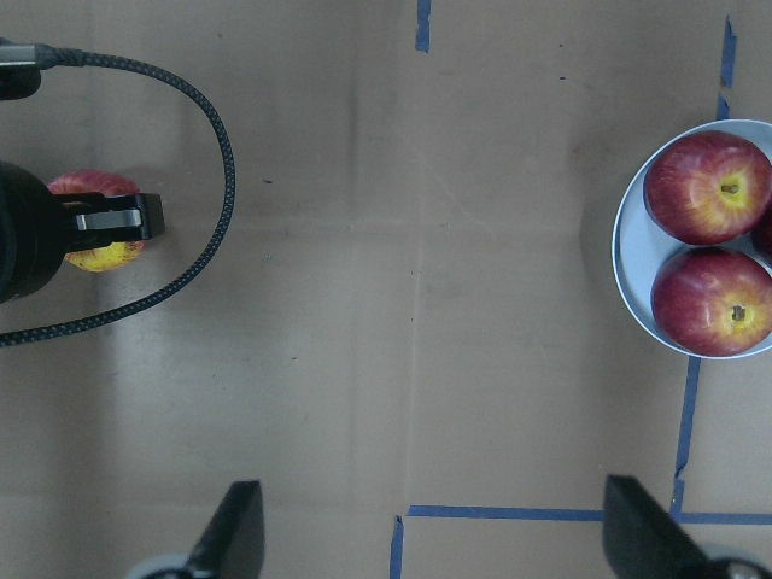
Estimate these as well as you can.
Sideways adjustment for the apple seen at x=708, y=183? In cm, please. -> From here, 19.7 centimetres to the right.
Relative to the hand, does the plate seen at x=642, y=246 fall on the left or right? -> Right, judging by the image.
In the wrist image, what vertical offset does the apple seen at x=708, y=183 have from the end effector's pointing axis? In cm, please. -> Just 10.6 centimetres up.
